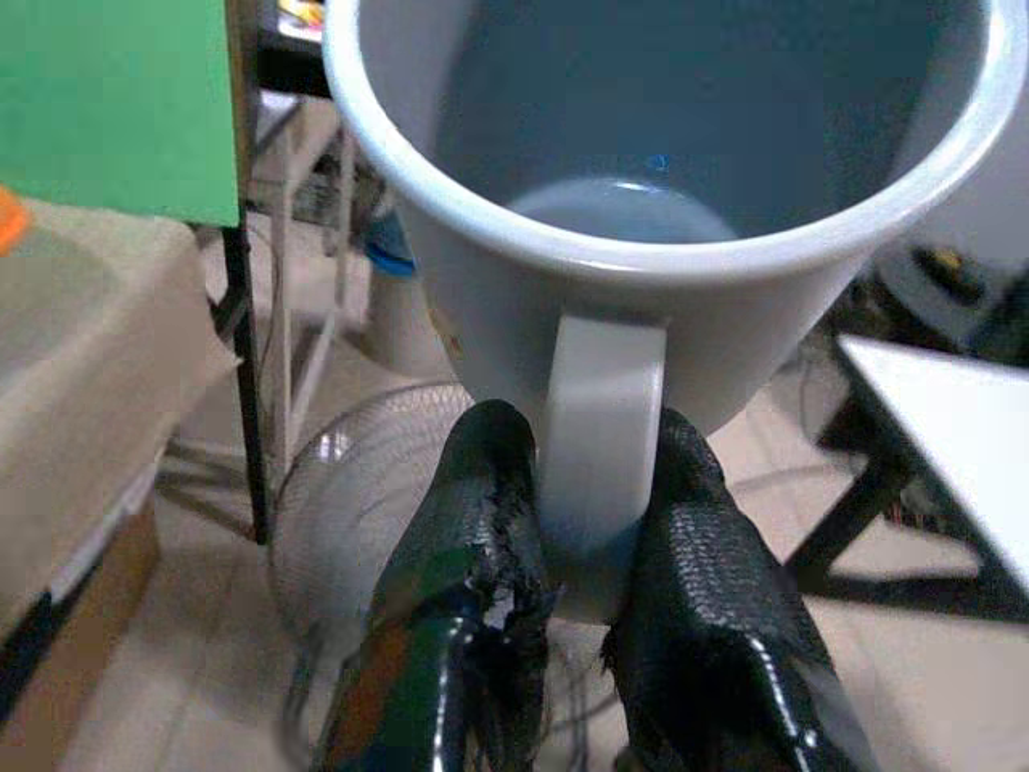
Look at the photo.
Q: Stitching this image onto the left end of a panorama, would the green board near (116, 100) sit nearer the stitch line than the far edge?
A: no
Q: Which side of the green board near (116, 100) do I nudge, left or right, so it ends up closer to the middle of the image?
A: left
